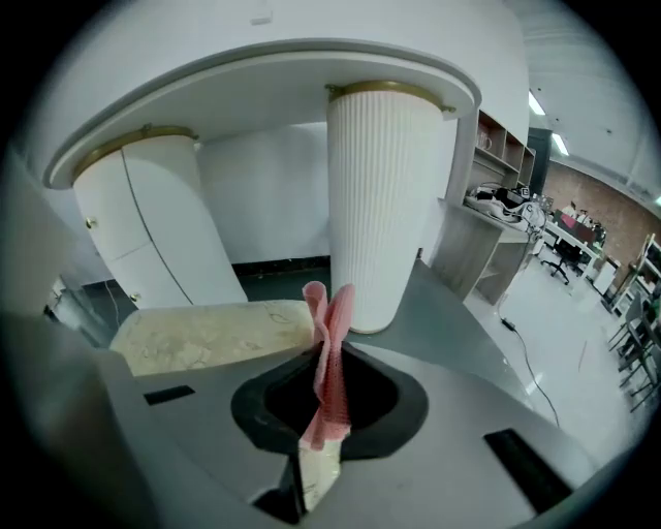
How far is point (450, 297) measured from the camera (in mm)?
726

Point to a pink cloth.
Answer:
(327, 356)

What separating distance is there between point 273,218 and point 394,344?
0.79 metres

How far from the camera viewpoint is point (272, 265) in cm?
90.5

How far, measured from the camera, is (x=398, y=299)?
511 mm

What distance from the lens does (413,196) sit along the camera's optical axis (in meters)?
0.30

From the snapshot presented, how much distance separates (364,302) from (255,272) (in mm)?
726

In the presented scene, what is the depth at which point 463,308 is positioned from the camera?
2.158ft

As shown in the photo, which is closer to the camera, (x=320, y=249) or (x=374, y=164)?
(x=374, y=164)

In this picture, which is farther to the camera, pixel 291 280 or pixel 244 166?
pixel 291 280

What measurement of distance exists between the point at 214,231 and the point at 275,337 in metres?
0.51

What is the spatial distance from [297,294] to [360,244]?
0.52m

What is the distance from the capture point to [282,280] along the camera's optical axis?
876 millimetres

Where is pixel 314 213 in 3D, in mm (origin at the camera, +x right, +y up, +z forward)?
(-96, 263, 766)

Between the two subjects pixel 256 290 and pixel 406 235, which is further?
pixel 256 290

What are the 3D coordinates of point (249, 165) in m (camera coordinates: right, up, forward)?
(-0.377, 0.445, 0.579)

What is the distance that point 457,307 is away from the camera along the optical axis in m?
0.66

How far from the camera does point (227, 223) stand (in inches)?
28.07
